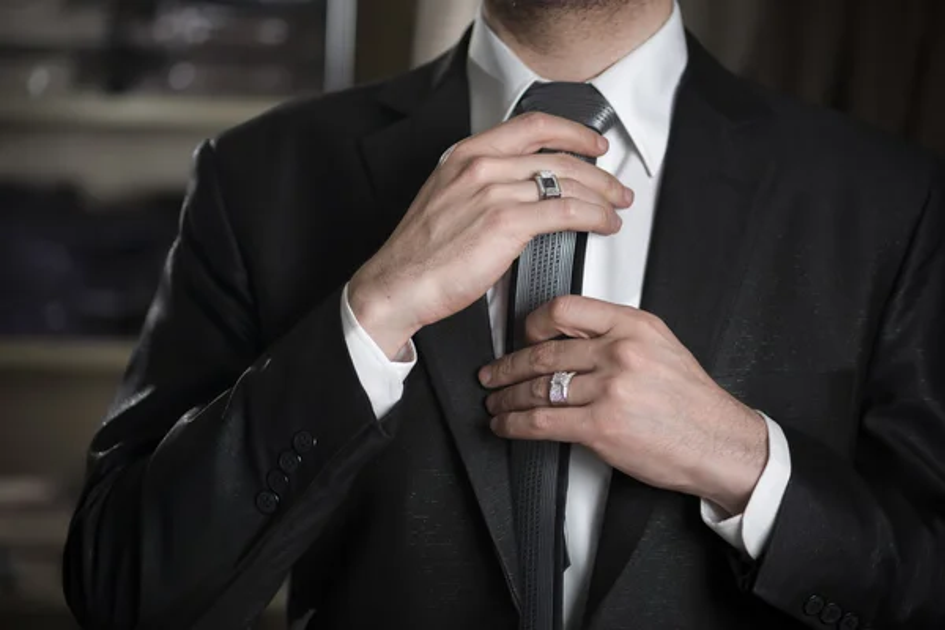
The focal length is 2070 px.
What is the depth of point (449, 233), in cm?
116.5
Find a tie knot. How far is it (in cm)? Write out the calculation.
Pixel: (569, 104)
Edge pixels: (522, 95), (616, 114)
Apparent size = √((616 - 522)² + (114 - 95)²) = 96 px
Physical size ≈ 5.8 cm
Depth = focal length × physical size / apparent size = 2070 × 5.8 / 96 = 125.1 cm
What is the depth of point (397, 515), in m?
1.251
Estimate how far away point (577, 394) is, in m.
1.168
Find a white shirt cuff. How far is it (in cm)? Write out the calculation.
Pixel: (759, 501)
Edge pixels: (733, 545), (786, 438)
Apparent size = √((786 - 733)² + (545 - 438)²) = 119 px
Physical size ≈ 6.8 cm
Depth = focal length × physical size / apparent size = 2070 × 6.8 / 119 = 118.3 cm
